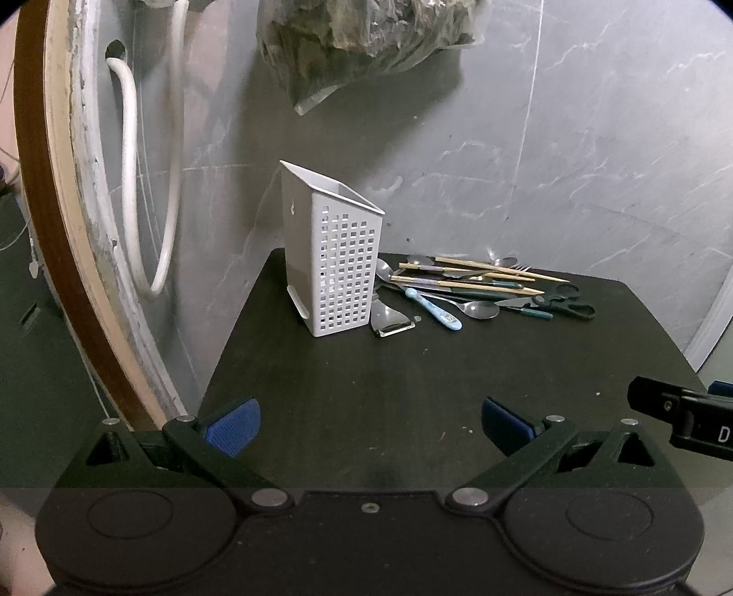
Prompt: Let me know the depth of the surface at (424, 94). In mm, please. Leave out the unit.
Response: 404

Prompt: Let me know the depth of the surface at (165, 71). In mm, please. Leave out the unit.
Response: 354

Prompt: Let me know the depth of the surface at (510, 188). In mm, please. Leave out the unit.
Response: 486

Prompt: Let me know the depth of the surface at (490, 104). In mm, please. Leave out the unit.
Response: 408

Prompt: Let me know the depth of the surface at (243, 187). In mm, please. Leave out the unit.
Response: 488

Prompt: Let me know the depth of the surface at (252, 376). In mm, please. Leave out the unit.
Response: 326

